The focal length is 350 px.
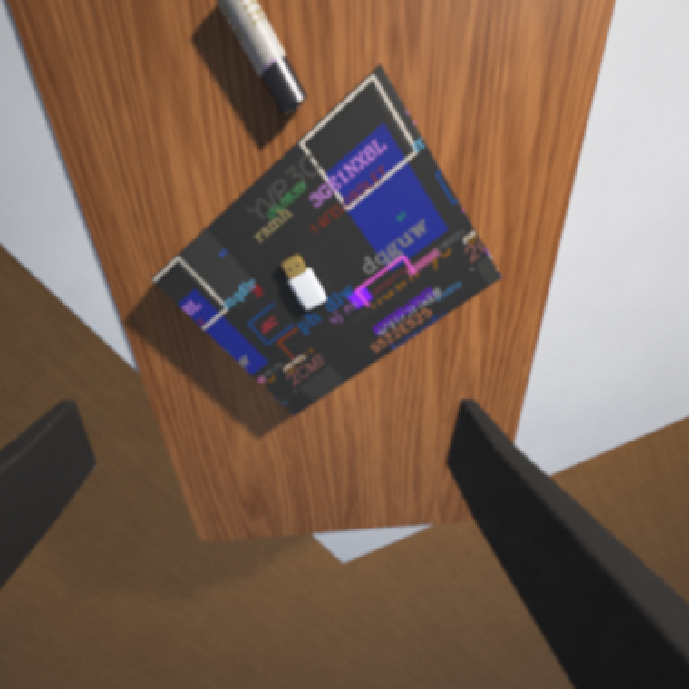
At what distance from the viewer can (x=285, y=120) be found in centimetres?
21.2

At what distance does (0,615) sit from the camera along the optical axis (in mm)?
1486

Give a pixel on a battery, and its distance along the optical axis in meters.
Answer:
(258,40), 0.178 meters

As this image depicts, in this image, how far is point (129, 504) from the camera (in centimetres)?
126.0

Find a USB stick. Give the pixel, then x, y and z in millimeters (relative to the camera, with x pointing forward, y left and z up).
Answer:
[303, 281], at (222, 31, 40)

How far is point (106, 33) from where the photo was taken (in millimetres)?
178

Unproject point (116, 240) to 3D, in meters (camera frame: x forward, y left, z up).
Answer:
(0.227, 0.166, 0.074)

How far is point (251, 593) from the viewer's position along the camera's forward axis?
1.606 metres

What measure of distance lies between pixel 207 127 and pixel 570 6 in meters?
0.218

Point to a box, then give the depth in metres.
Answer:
[350,240], 0.222 metres

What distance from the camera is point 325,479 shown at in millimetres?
359

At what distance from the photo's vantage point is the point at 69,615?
154.1 centimetres

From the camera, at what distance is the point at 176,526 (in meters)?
1.345

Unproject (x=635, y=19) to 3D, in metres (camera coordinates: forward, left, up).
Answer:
(0.222, -0.162, 0.188)

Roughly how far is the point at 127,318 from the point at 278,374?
0.127 m
